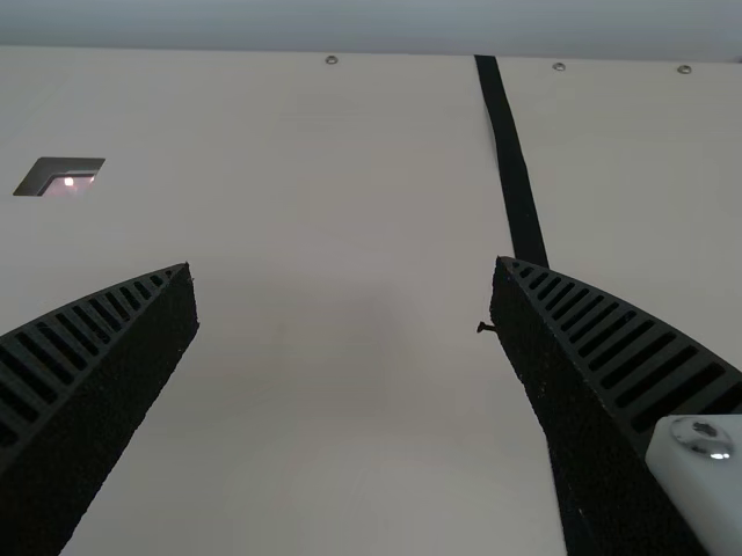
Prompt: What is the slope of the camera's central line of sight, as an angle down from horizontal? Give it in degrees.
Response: 54

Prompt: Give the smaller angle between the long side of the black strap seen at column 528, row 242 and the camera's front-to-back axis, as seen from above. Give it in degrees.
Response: 2

